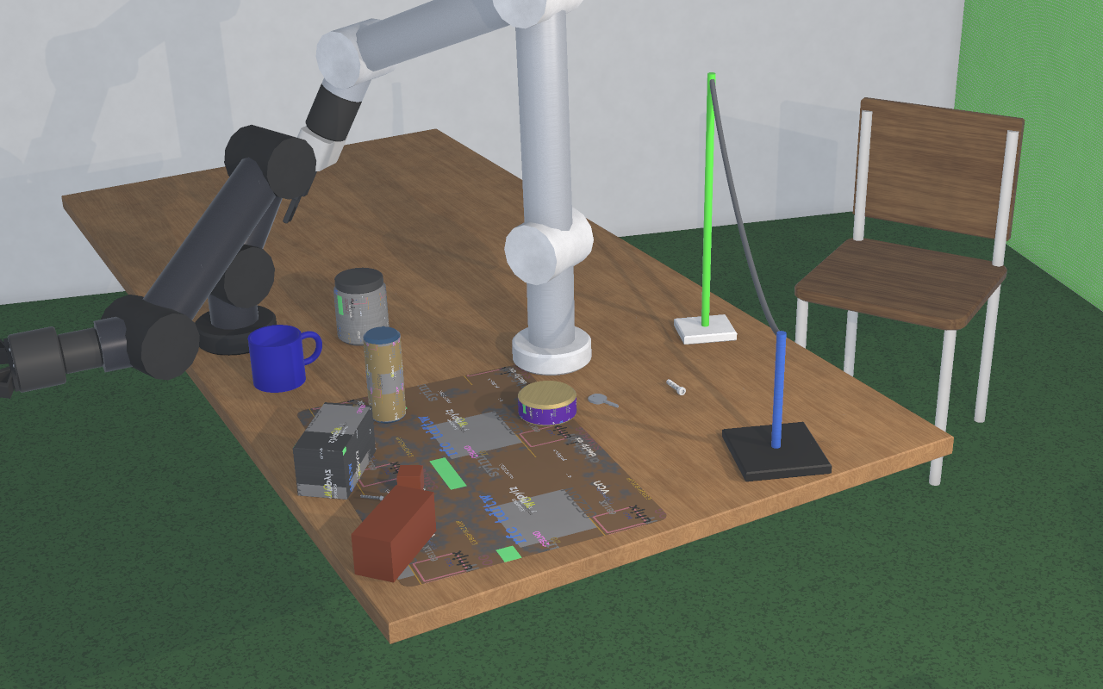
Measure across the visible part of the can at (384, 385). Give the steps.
Actual span ≈ 14.3 cm
Edge pixels: (380, 326), (388, 423)
Apparent span = √((388 - 380)² + (423 - 326)²) = 97 px
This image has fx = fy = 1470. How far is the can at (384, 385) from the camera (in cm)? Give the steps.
Distance from the camera = focal length · actual span / apparent span = 1470 · 14.3 / 97 = 216.7 cm
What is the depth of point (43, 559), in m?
3.502
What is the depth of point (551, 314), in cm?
223.8
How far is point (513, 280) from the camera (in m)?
2.600
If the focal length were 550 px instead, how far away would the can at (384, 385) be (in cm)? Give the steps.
Distance from the camera = focal length · actual span / apparent span = 550 · 14.3 / 97 = 81.1 cm
